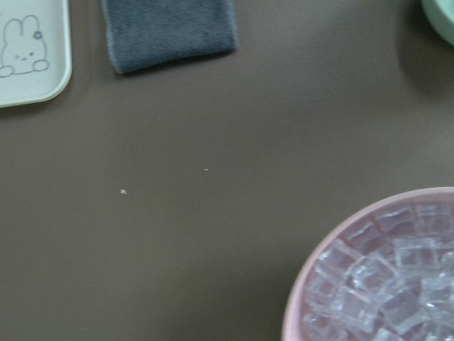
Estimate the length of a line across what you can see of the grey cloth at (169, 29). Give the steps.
True size: about 12.4 cm
Endpoints: (106, 37), (234, 21)
Size in pixels = sqrt((234 - 106)^2 + (37 - 21)^2) = 129 px
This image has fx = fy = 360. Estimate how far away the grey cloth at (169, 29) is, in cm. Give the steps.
Distance = focal length * true size / size in pixels = 360 * 12.4 / 129 = 34.6 cm
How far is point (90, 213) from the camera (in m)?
0.353
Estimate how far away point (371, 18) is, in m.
0.322
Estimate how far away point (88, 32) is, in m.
0.369
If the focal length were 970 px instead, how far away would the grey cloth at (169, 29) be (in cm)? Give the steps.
Distance = focal length * true size / size in pixels = 970 * 12.4 / 129 = 93.2 cm
